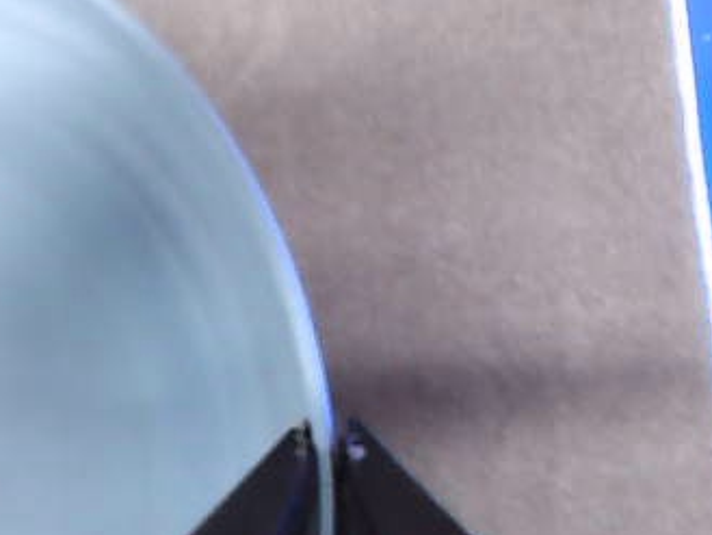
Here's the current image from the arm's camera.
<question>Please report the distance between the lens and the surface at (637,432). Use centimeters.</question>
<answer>It's roughly 26.3 centimeters from the lens.</answer>
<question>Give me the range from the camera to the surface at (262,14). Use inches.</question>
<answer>The surface at (262,14) sits about 11.7 inches away.</answer>
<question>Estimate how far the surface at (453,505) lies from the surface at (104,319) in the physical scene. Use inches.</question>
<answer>Close to 5.7 inches.</answer>
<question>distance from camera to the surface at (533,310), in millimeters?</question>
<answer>Approximately 271 millimeters.</answer>
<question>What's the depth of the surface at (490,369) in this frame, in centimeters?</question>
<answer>Estimated at 27.6 centimeters.</answer>
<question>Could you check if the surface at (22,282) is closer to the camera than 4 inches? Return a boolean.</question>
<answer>False</answer>
